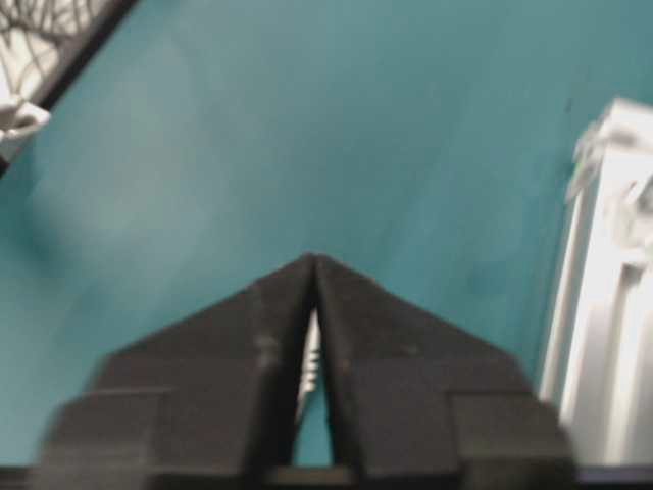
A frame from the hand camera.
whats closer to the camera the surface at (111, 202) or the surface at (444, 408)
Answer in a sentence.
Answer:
For the surface at (111, 202) versus the surface at (444, 408), closer to the camera is the surface at (444, 408).
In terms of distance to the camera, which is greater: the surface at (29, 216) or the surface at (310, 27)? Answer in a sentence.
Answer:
Between the surface at (29, 216) and the surface at (310, 27), the greater distance from the camera belongs to the surface at (310, 27).
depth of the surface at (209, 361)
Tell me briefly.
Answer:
The depth of the surface at (209, 361) is 8 centimetres.
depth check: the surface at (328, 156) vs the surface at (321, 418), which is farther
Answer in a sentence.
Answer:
Of the pair the surface at (328, 156) and the surface at (321, 418), the one farther out is the surface at (328, 156).
